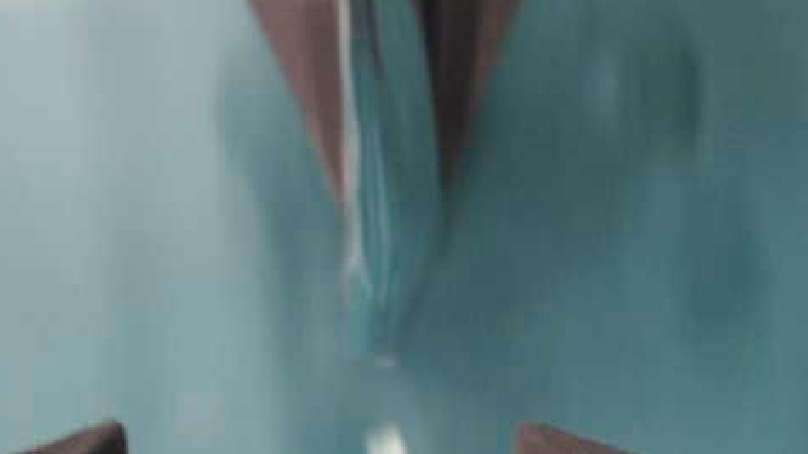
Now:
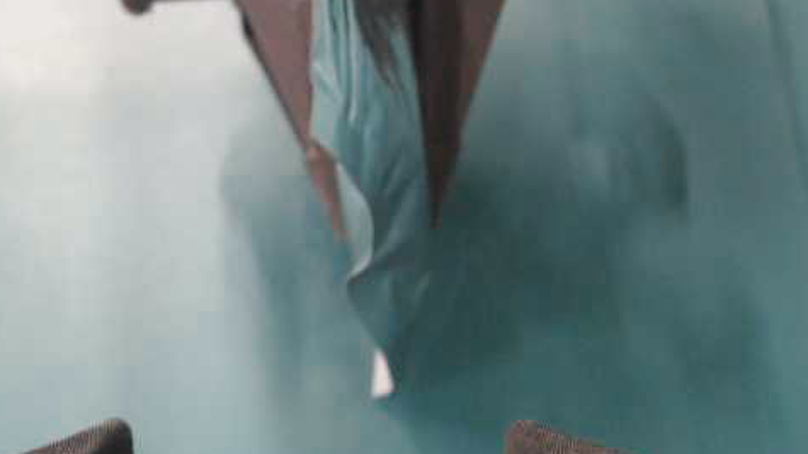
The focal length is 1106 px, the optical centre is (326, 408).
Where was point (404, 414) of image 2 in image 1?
[406, 376]
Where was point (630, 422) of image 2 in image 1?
[624, 390]
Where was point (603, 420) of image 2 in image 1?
[598, 388]
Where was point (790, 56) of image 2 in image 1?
out of view
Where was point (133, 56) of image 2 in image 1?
out of view
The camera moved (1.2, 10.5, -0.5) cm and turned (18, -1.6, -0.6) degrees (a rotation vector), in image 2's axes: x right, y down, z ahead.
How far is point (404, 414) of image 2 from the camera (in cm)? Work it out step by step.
In image 1: (406, 376)
Lens distortion: small
With the camera's turn undone = (406, 376) rotated by (-18, 1.6, 0.6) degrees = (440, 734)
Shift in y = 734 - 414 = 320 px
Pixels from centre = 734 - 408 = 326 px
Depth = (focal length * move down - pixels from centre * move ahead) / shift = (1106 * 10.5 - 326 * (-0.5)) / 320 = (11613 - (-163)) / 320 = 11776 / 320 = 36.8 cm
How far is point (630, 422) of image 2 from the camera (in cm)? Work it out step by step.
In image 1: (624, 390)
Lens distortion: small
With the camera's turn undone = (624, 390) rotated by (-18, 1.6, 0.6) degrees = (671, 752)
Shift in y = 752 - 422 = 330 px
Pixels from centre = 752 - 408 = 344 px
Depth = (focal length * move down - pixels from centre * move ahead) / shift = (1106 * 10.5 - 344 * (-0.5)) / 330 = (11613 - (-172)) / 330 = 11785 / 330 = 35.7 cm
